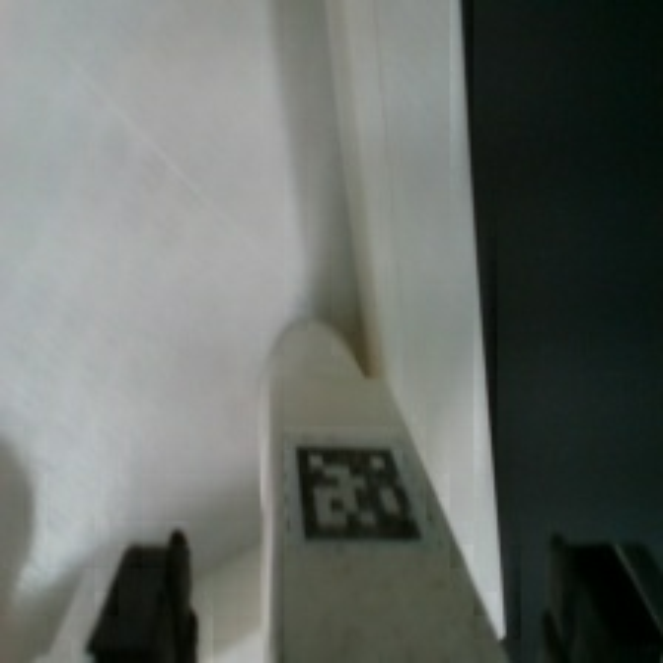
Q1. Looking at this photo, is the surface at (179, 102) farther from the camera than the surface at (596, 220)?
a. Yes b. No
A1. b

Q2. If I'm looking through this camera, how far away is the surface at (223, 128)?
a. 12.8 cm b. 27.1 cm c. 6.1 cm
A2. a

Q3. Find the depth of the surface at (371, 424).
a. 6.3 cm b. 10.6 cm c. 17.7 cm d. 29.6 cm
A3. b

